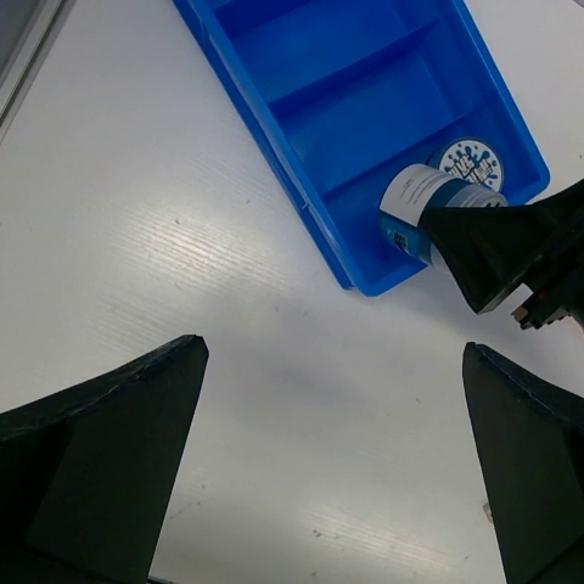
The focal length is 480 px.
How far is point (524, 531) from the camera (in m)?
0.095
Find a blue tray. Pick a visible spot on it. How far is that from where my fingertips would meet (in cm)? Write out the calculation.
Where the fingertips would meet: pixel (330, 350), depth ≈ 14.9 cm
Blue tray: pixel (348, 90), depth ≈ 44.9 cm
Forward = object depth - fingertip depth = 44.9 - 14.9 = 30.0 cm
Right of the fingertips ≈ 0.4 cm
Down from the fingertips ≈ -21.0 cm
Total distance = √(forward² + right² + down²) = √(30.0² + 0.4² + (-21.0)²) = 36.6 cm
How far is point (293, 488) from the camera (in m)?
0.451
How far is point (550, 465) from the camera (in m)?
0.083
